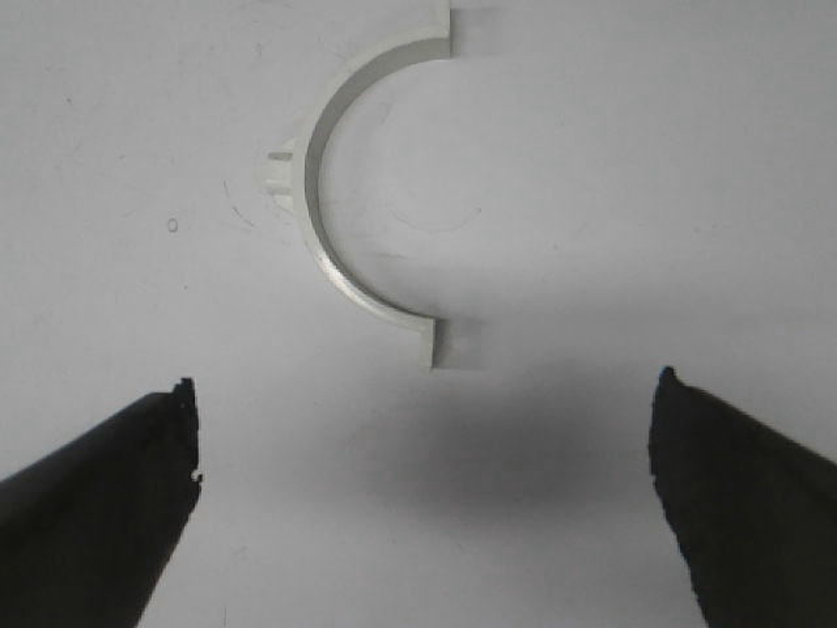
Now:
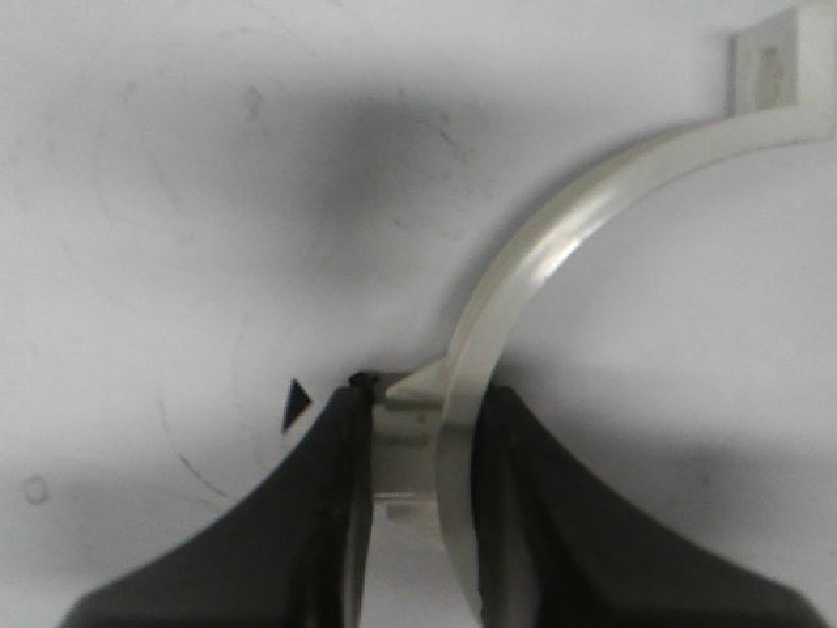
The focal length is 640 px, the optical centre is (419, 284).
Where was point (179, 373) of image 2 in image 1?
[231, 168]
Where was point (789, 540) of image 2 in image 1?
[523, 236]
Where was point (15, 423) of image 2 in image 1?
[164, 194]
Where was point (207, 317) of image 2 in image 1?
[243, 143]
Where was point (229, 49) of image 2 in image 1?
[251, 31]
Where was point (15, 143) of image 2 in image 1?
[168, 77]
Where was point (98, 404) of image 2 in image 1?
[198, 184]
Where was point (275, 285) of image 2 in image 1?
[271, 127]
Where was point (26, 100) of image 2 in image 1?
[173, 59]
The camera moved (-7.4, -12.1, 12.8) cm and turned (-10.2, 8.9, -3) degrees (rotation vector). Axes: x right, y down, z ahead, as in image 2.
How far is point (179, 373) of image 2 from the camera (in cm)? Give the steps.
Same point in image 1: (231, 168)
Lens distortion: small
With the camera's turn undone = (231, 168) rotated by (10.2, -8.9, 3) degrees = (113, 19)
Parallax in y = 19 - 373 = -354 px
Pixels from centre = 19 - 284 = -265 px
Depth = (focal length · move down - pixels from centre · move ahead) / parallax = (640 · (-12.1) - (-265) · 12.8) / (-354) = (-7744 - (-3392)) / (-354) = -4352 / (-354) = 12.3 cm
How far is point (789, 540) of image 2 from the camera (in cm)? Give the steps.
Same point in image 1: (523, 236)
Lens distortion: small
With the camera's turn undone = (523, 236) rotated by (10.2, -8.9, 3) degrees = (429, 123)
Parallax in y = 123 - 540 = -417 px
Pixels from centre = 123 - 284 = -161 px
Depth = (focal length · move down - pixels from centre · move ahead) / parallax = (640 · (-12.1) - (-161) · 12.8) / (-417) = (-7744 - (-2060.8)) / (-417) = -5683.2 / (-417) = 13.6 cm
